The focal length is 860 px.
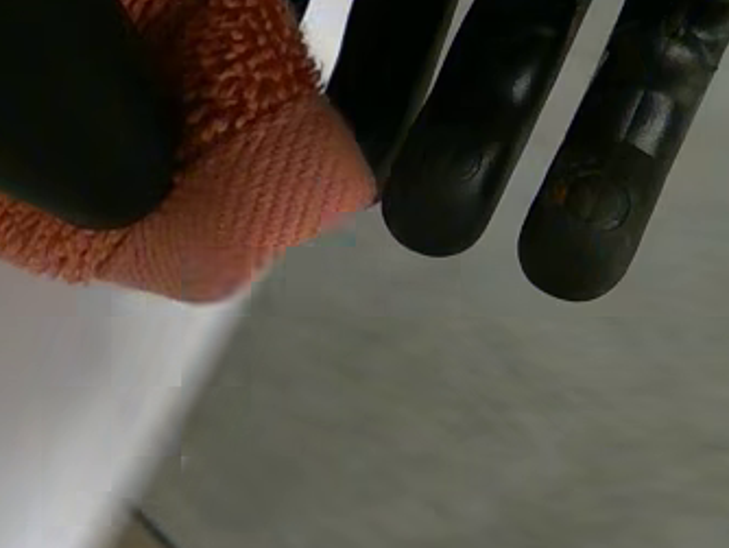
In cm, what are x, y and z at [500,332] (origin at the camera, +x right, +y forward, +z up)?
(12.5, 80.6, -5.5)

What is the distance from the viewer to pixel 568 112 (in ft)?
2.229

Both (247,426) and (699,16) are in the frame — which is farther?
(247,426)

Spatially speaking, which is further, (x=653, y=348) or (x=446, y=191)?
(x=653, y=348)

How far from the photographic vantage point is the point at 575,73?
660 mm

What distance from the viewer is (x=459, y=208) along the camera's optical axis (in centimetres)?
12.7

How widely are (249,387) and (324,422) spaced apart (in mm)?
87

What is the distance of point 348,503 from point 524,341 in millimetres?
311

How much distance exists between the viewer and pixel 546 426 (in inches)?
33.69

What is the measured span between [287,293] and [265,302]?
0.026 metres

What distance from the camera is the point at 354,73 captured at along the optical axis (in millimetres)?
138

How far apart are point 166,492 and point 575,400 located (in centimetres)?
51.0

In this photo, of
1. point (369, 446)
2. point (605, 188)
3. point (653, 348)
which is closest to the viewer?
point (605, 188)

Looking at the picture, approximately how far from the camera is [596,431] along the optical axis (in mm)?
845

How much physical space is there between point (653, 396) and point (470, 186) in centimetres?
73.7

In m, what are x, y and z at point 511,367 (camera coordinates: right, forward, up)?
(0.139, 0.826, -0.089)

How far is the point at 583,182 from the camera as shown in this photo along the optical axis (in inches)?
4.61

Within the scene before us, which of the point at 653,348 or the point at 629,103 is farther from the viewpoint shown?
the point at 653,348

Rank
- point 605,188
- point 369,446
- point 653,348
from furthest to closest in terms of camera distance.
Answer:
point 369,446, point 653,348, point 605,188

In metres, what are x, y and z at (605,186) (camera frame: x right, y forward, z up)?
(0.032, 0.116, 0.012)

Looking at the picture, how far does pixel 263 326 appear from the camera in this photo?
864 millimetres

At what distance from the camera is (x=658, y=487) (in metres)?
0.867
